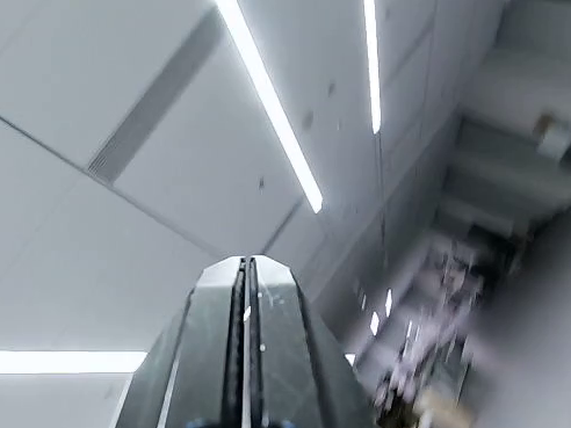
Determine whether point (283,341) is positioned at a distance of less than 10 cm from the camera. Yes
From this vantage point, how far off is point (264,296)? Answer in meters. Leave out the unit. 0.071
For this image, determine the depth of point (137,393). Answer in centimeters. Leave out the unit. 5.5
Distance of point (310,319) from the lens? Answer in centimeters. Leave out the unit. 6.7
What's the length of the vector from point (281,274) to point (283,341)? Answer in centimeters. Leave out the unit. 2.0
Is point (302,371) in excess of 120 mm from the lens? No
